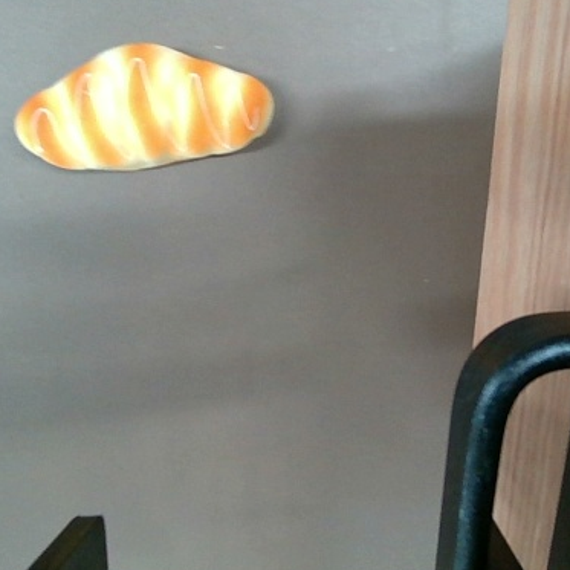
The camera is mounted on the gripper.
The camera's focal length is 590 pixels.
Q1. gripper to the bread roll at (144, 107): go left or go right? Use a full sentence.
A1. For alignment with the bread roll at (144, 107), the direction of travel is left.

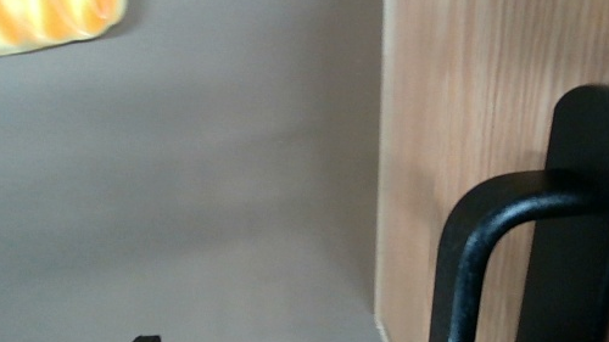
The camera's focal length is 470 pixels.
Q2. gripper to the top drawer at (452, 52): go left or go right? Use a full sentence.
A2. For alignment with the top drawer at (452, 52), the direction of travel is right.

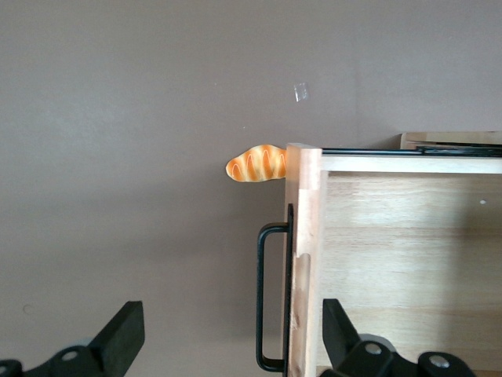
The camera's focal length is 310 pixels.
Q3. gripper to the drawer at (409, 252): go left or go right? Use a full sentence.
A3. For alignment with the drawer at (409, 252), the direction of travel is right.

